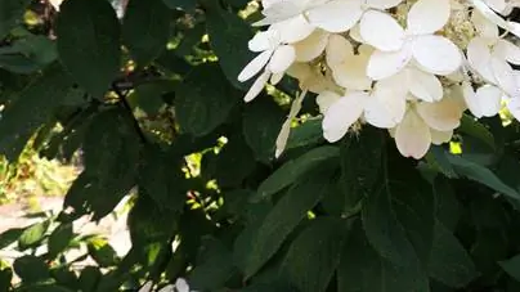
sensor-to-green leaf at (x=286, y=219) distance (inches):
23
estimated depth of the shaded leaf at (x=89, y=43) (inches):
29
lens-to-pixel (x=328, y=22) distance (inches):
19
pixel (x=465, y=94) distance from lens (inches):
19
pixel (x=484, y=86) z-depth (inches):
20
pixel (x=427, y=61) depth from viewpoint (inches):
18
